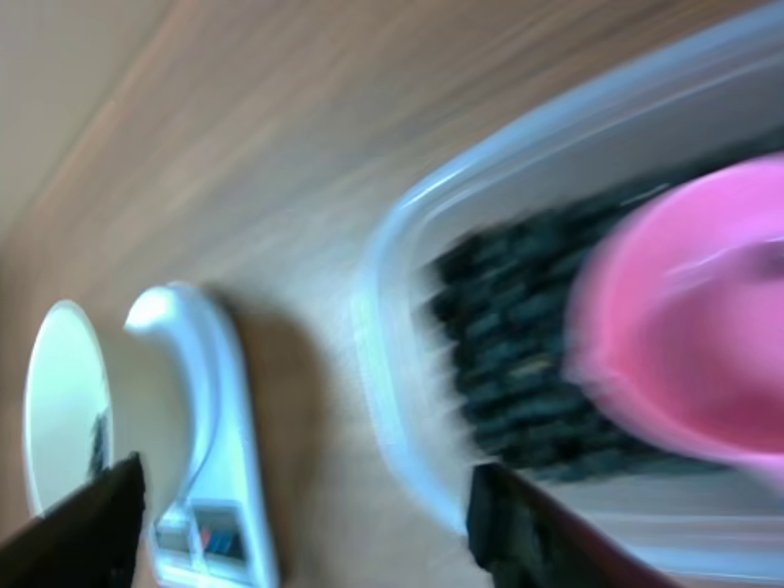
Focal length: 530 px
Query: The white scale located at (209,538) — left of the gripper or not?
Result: Yes.
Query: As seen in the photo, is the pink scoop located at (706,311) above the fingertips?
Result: Yes.
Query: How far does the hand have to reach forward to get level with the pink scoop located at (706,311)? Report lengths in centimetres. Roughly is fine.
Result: Approx. 6 centimetres.
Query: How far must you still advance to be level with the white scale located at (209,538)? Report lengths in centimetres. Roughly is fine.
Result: Approx. 19 centimetres.
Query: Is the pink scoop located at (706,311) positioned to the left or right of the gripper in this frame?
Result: Right.
